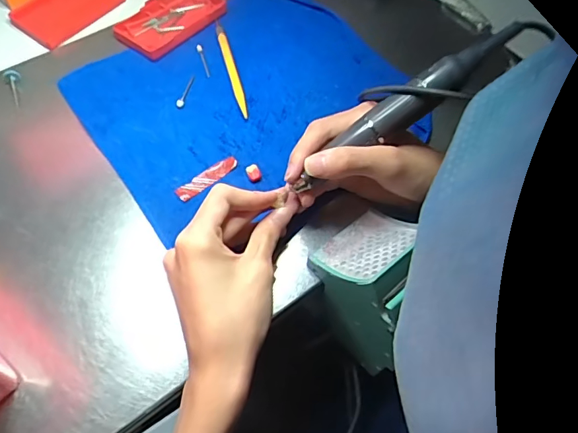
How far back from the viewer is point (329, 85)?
483 mm

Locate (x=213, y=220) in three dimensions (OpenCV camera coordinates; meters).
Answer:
(-0.052, 0.002, 0.324)

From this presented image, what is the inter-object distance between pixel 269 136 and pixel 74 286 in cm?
21.2

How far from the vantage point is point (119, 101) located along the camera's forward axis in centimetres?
46.1

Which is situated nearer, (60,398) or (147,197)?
(60,398)

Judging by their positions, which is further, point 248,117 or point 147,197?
point 248,117

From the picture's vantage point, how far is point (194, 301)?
30.0 cm

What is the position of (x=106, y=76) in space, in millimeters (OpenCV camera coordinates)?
(-182, -140, 477)

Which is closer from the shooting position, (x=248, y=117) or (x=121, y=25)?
(x=248, y=117)

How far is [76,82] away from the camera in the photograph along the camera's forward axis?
0.467 meters

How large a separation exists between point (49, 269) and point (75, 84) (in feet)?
0.631

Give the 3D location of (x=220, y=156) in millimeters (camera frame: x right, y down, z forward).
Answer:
(-62, -55, 434)

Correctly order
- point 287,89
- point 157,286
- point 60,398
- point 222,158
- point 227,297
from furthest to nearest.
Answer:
point 287,89, point 222,158, point 157,286, point 60,398, point 227,297

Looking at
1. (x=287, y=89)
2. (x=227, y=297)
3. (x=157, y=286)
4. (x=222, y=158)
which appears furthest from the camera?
(x=287, y=89)

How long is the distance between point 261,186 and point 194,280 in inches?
5.59

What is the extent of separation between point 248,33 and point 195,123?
0.126 metres

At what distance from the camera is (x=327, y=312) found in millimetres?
419

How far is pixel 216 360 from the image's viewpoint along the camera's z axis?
294mm

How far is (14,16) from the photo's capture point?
1.694ft

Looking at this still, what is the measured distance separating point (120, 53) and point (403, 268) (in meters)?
0.371

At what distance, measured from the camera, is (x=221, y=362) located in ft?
0.964

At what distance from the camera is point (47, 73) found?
50.4 cm
